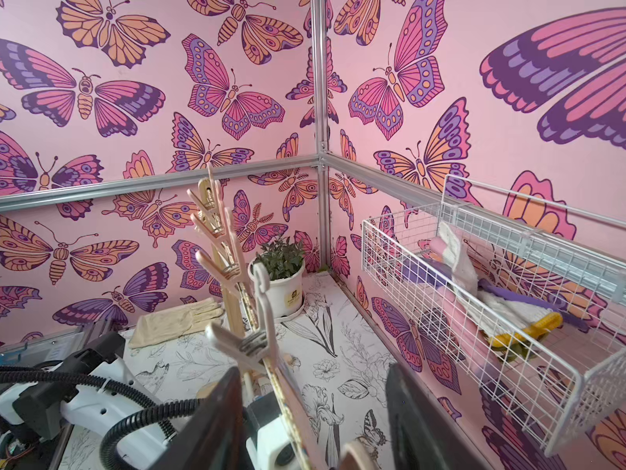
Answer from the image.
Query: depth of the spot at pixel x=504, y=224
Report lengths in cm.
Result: It's roughly 34.9cm from the lens.
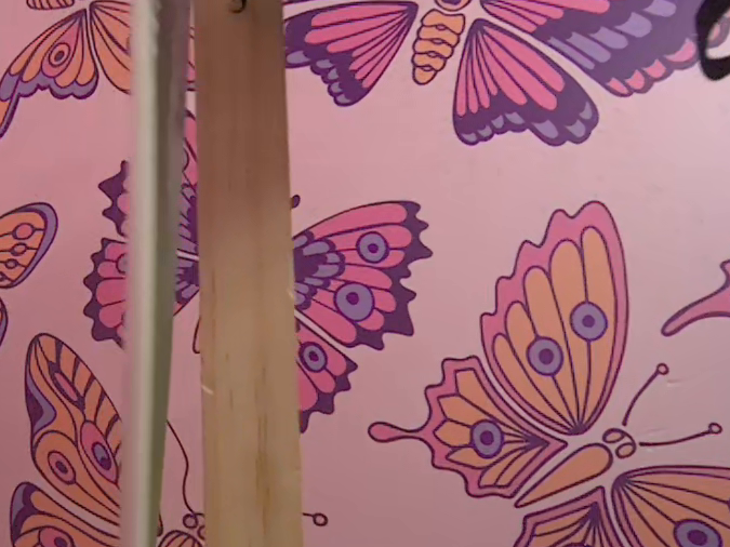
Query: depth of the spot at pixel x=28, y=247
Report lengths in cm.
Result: It's roughly 50.4cm from the lens.
